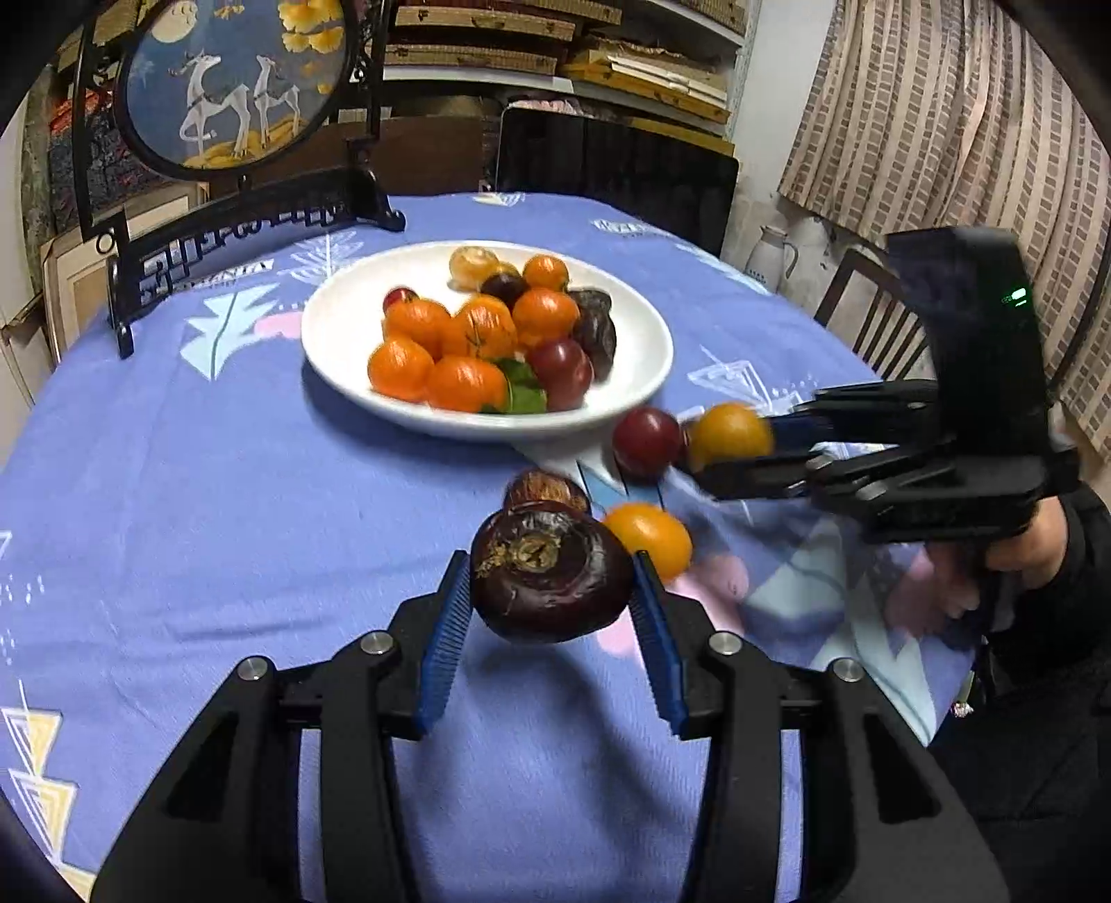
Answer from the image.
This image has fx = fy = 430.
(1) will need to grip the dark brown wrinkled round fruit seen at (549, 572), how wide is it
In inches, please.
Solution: Approximately 1.7 in
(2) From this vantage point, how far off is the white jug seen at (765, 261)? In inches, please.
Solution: Approximately 50.4 in
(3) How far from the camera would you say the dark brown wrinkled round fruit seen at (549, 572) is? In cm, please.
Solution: Approximately 10.6 cm
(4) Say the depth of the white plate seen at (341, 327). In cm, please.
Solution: Approximately 26.1 cm
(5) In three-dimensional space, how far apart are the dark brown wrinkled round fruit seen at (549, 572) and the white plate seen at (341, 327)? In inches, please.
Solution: Approximately 9.6 in
